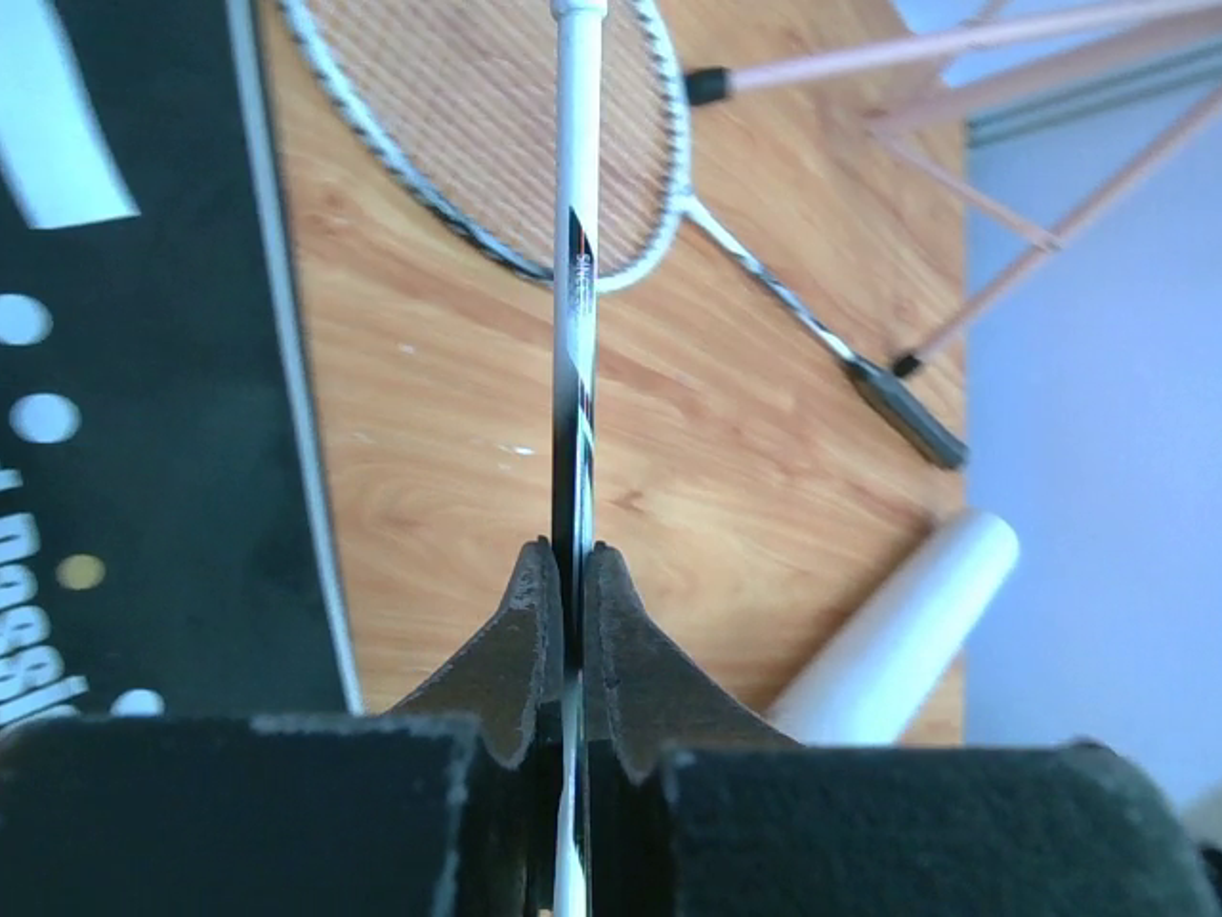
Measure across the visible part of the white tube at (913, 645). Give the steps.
Real size: about 6.5 cm
Opposite edges: (868, 604), (943, 672)
Apparent size = sqrt((943 - 868)^2 + (672 - 604)^2) = 101 px
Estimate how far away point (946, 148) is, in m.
0.813
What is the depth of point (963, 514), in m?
0.690
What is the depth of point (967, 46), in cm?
43.5
